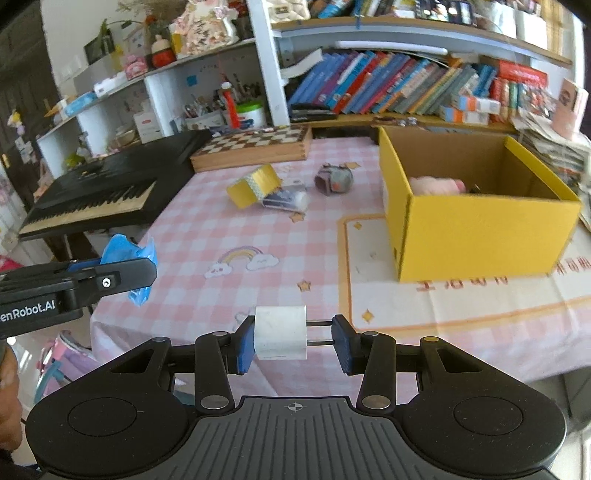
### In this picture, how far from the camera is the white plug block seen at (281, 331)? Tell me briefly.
I'd say 12.8 centimeters.

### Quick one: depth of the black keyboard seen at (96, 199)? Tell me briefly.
It's about 64.4 centimeters away.

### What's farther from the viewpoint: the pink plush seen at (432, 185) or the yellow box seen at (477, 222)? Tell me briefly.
The pink plush, it's more distant.

